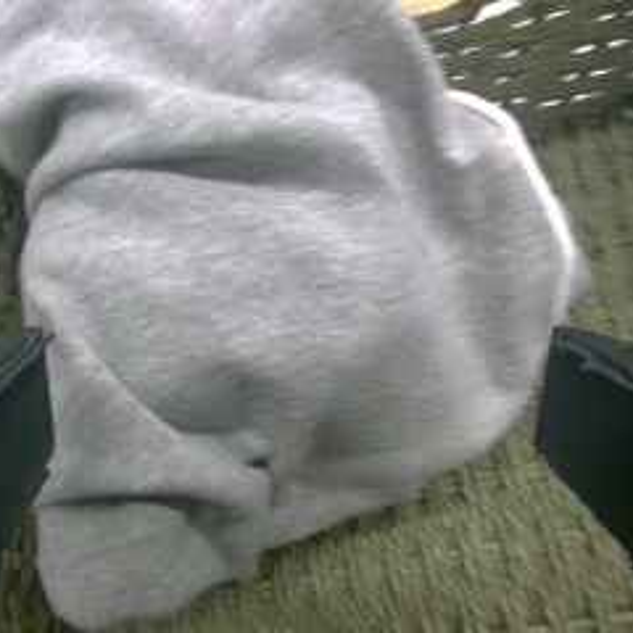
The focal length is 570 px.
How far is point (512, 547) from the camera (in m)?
0.182
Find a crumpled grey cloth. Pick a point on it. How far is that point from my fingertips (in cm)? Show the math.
Where the fingertips would meet: pixel (291, 354), depth ≈ 11.4 cm
Crumpled grey cloth: pixel (265, 265), depth ≈ 11.3 cm
Ahead = object depth - fingertip depth = 11.3 - 11.4 = -0.1 cm
Right of the fingertips ≈ -0.5 cm
Down from the fingertips ≈ -1.8 cm
Total distance = √(ahead² + right² + down²) = √((-0.1)² + (-0.5)² + (-1.8)²) = 1.9 cm
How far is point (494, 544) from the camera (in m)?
0.183
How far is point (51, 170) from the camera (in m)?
0.129
